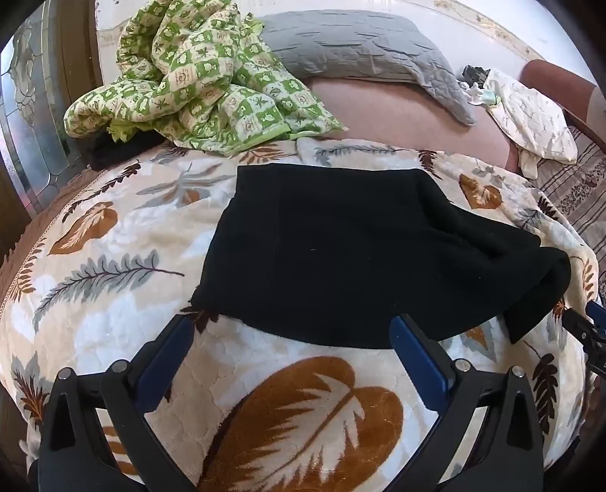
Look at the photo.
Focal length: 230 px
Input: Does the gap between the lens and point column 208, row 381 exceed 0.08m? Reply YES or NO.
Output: YES
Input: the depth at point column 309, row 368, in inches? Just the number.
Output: 6.3
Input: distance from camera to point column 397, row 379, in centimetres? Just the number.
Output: 14.9
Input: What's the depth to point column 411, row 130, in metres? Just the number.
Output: 0.489
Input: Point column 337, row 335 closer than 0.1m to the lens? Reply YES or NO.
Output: NO
